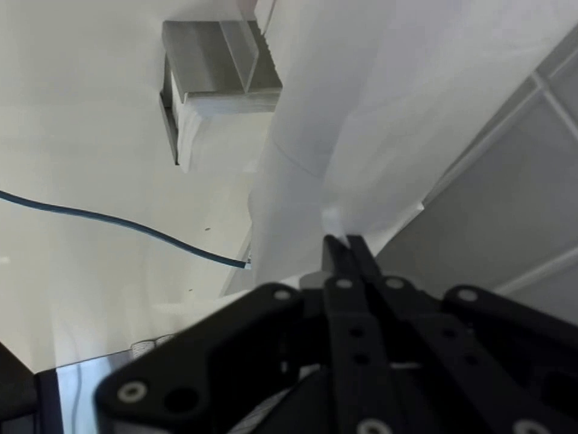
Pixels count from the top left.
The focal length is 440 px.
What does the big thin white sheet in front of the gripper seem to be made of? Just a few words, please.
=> Paper or thin tissue
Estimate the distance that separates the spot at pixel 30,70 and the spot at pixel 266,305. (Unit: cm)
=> 54.2
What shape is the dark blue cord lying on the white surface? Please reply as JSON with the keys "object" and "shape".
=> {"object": "dark blue cord", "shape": "long, thin and gently curved"}
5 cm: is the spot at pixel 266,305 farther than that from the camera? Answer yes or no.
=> Yes.
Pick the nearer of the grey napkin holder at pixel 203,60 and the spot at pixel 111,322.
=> grey napkin holder at pixel 203,60
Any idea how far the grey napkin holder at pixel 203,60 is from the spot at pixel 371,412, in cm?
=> 50.9
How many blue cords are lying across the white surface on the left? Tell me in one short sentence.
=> There is one blue cord.
